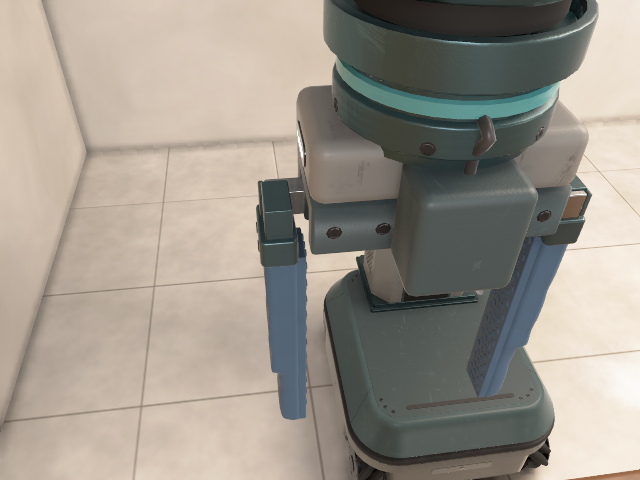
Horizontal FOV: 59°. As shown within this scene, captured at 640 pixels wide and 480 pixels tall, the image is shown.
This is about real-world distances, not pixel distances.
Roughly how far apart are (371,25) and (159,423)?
1501 millimetres

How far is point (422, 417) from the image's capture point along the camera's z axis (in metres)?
1.20

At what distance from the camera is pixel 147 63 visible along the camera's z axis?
221.4cm

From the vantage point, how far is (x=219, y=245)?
1.99m

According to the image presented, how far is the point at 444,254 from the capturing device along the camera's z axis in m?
0.15

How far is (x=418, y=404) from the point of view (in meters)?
1.22

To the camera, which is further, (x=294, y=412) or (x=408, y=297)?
(x=408, y=297)

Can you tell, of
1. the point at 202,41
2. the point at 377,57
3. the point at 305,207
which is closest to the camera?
the point at 377,57

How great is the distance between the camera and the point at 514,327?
0.23 m

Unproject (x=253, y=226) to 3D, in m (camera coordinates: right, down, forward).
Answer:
(-0.245, -0.050, 2.074)

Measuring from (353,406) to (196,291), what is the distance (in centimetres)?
75.5

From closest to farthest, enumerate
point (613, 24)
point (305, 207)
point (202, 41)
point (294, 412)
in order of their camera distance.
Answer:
point (305, 207), point (294, 412), point (202, 41), point (613, 24)

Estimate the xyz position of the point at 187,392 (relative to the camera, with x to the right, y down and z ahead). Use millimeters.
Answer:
(-361, 416, 1539)

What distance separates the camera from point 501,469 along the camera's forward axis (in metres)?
1.30

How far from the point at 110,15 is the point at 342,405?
1648mm

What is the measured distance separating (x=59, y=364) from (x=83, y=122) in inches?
45.00

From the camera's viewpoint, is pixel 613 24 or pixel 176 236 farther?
pixel 613 24

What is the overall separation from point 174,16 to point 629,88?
2.04 meters

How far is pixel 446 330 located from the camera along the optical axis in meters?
1.38

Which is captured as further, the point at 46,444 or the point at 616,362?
the point at 616,362

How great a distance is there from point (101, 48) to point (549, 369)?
192.9cm

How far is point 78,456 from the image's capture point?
139.6cm

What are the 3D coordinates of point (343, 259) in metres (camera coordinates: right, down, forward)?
(0.081, 0.067, 1.949)
